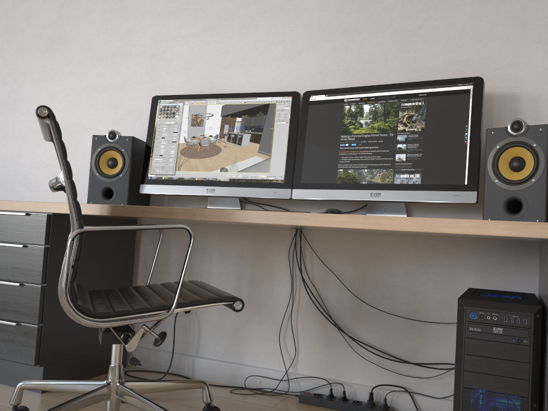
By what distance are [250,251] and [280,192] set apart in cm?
35

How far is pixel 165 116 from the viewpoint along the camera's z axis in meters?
2.42

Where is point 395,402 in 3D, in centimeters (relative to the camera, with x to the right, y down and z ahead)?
(47, 77, 205)

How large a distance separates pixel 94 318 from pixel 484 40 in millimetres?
1712

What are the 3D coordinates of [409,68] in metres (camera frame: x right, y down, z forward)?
(0.55, -0.55, 2.15)

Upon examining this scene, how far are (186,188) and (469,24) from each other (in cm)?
134

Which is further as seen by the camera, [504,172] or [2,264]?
[2,264]

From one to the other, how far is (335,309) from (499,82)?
110 cm

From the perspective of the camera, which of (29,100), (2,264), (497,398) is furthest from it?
(29,100)

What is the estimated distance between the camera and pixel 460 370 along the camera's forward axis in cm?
146

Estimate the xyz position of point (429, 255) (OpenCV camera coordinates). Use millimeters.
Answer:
(608, 194, 2055)

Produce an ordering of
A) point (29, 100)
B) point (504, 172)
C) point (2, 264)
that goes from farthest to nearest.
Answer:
point (29, 100), point (2, 264), point (504, 172)

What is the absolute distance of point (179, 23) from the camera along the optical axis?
2628 mm

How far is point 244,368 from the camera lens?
2.33m

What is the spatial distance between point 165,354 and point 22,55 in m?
1.90

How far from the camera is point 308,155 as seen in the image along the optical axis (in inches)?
85.0

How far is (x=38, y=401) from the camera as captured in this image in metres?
2.00

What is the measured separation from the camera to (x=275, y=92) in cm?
226

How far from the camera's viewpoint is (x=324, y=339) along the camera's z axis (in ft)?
7.22

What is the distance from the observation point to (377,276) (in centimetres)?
213

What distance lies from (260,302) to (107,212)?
78 cm

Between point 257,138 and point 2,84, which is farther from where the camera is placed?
point 2,84

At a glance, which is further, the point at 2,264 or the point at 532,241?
the point at 2,264
